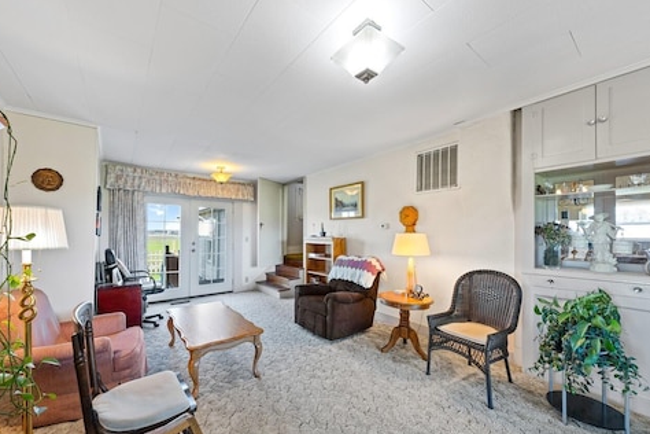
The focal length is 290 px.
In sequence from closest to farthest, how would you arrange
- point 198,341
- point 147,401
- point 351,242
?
1. point 147,401
2. point 198,341
3. point 351,242

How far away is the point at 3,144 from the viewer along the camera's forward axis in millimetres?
2510

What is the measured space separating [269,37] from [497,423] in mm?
2863

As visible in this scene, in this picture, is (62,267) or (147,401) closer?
(147,401)

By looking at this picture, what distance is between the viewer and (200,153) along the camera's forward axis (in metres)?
4.22

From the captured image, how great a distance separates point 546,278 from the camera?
257 cm

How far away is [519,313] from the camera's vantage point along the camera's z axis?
2531 mm

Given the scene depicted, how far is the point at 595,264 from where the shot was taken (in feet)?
8.06

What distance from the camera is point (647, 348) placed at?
2099mm

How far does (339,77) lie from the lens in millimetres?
2266

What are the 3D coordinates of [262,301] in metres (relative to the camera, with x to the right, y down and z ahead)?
(-1.19, 1.58, 5.23)

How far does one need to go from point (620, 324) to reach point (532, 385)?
0.80 meters

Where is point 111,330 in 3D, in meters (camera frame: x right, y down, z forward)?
(-1.86, 0.99, 2.35)

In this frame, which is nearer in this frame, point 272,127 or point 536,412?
point 536,412

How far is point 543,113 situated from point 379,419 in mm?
2813

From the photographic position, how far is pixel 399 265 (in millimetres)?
4093

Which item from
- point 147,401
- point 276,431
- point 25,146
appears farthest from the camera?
point 25,146

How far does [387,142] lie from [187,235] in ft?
13.3

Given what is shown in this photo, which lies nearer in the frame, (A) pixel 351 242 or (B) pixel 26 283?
(B) pixel 26 283

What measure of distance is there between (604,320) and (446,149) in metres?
2.20

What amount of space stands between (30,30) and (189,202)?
4073 mm

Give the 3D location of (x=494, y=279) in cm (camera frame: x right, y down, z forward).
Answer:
(152, 59, 274)

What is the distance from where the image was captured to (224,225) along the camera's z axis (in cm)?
603
